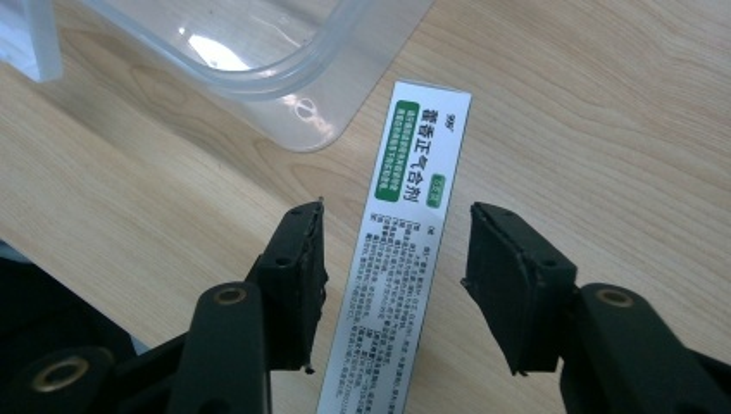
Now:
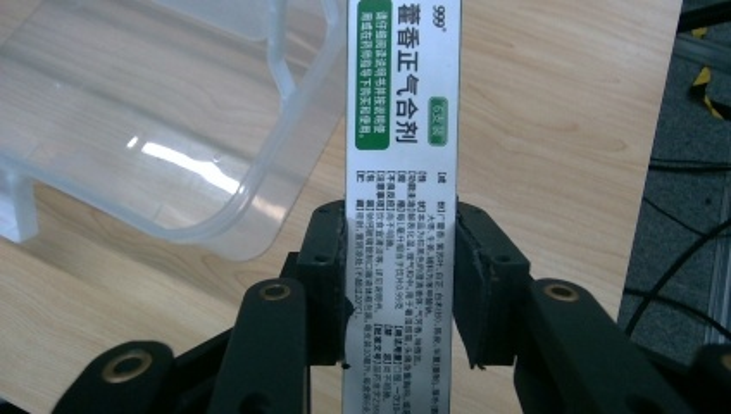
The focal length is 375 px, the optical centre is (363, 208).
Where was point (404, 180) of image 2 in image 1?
moved
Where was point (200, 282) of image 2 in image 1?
[250, 169]
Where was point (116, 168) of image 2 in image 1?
[160, 18]
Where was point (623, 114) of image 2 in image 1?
out of view
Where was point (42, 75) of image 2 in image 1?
out of view
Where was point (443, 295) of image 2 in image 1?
moved
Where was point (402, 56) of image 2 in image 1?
moved
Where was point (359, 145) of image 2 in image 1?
moved
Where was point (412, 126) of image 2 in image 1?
moved
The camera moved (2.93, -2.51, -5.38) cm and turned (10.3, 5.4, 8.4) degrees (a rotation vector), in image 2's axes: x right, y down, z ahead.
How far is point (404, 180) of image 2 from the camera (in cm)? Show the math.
In image 1: it moved, so can't triangulate
Estimated depth ≈ 9.5 cm
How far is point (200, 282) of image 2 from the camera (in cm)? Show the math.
In image 1: (250, 169)
Lens distortion: small
Corrected for the turn = (250, 169) rotated by (-10.3, -5.4, -8.4) degrees = (210, 256)
Parallax in y = 256 - 282 = -26 px
Pixels from centre = 256 - 208 = 48 px
Depth = (focal length · move down - pixels from centre · move ahead) / parallax = (375 · (-2.51) - 48 · (-5.38)) / (-26) = (-941.25 - (-258.24)) / (-26) = -683.01 / (-26) = 26.3 cm
